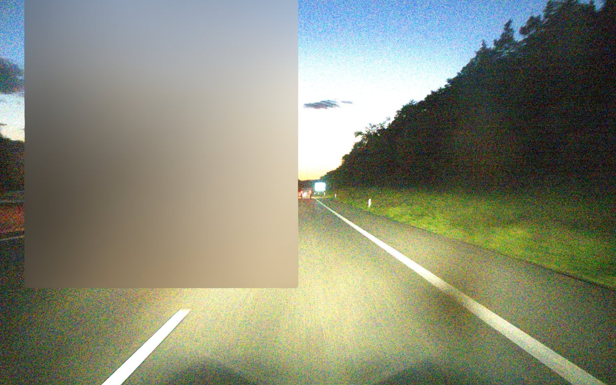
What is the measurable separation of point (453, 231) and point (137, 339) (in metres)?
16.5

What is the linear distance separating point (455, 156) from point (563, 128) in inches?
656

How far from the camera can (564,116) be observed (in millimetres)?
28450

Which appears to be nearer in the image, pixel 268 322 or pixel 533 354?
pixel 533 354

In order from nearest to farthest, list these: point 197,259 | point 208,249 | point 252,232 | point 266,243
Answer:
point 197,259
point 208,249
point 266,243
point 252,232

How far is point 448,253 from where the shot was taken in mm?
13814

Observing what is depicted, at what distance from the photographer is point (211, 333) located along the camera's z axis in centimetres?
575

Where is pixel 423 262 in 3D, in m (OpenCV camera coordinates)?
(2.61, 1.51, 12.00)

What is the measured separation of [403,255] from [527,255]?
3.23 metres

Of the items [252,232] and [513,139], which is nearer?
[252,232]

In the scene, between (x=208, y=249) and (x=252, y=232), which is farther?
(x=252, y=232)

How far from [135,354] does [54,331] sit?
1340 mm

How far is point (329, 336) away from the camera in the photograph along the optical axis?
578cm

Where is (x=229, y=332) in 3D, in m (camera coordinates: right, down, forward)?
(-0.85, 1.45, 5.77)

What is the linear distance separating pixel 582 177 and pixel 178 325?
2084 cm

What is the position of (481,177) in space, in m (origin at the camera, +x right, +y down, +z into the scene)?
(11.19, -0.92, 33.96)

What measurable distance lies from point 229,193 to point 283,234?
56134 millimetres

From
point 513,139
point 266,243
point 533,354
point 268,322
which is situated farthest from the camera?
point 513,139

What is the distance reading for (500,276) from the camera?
1008cm

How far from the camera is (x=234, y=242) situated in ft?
51.1

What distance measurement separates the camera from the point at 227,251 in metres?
13.4

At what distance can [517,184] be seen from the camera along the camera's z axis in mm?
27481

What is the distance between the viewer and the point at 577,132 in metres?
22.8
